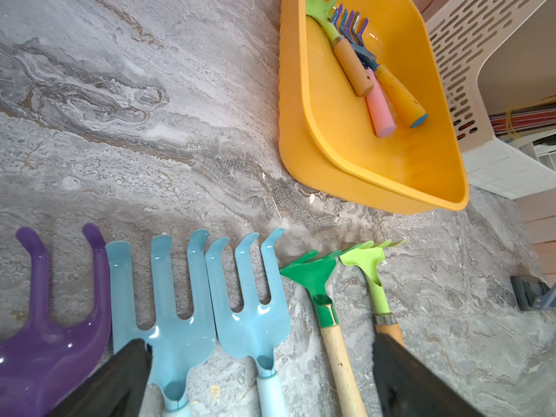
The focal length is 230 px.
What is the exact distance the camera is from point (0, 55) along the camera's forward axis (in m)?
0.152

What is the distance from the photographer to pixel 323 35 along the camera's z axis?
36.1 cm

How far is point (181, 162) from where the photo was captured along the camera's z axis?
0.197 m

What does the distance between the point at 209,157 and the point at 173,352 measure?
14.8 cm

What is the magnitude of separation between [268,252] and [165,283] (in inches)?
3.45

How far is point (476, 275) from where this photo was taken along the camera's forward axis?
390 millimetres

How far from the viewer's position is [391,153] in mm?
363

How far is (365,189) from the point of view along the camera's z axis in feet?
0.754

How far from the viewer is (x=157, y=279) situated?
159mm

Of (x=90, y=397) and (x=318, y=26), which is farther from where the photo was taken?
(x=318, y=26)

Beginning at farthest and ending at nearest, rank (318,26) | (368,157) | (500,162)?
(500,162)
(318,26)
(368,157)

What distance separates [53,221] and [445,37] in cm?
57.6

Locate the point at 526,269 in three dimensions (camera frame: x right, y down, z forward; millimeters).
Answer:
(479, 112, 491)

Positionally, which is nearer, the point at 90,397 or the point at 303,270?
the point at 90,397

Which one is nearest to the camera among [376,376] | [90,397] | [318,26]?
[90,397]

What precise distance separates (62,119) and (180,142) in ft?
0.273

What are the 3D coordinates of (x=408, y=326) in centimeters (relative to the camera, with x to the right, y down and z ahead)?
(14.8, 12.7, 27.8)

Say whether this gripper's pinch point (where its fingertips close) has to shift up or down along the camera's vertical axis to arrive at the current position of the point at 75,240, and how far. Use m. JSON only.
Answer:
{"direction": "up", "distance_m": 0.033}

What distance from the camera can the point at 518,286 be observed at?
43.1 cm

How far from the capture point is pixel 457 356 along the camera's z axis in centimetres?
30.7

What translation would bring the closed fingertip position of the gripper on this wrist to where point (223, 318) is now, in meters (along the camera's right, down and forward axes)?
(-0.034, 0.025, 0.079)

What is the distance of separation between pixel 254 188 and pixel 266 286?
0.283ft

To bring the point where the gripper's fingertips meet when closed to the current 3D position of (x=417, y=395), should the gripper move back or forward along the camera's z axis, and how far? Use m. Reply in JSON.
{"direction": "back", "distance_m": 0.023}

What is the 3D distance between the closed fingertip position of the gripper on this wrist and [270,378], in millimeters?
95

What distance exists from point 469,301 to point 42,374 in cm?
47.1

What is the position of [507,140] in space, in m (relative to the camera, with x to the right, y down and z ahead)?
(0.322, -0.089, 0.359)

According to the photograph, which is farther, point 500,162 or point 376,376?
point 500,162
